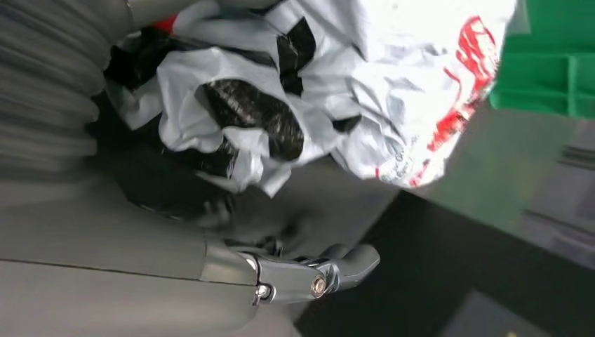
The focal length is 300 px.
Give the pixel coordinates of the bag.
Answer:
(337, 105)

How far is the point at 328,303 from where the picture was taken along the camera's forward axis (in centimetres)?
22.6

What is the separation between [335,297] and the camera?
0.742 feet
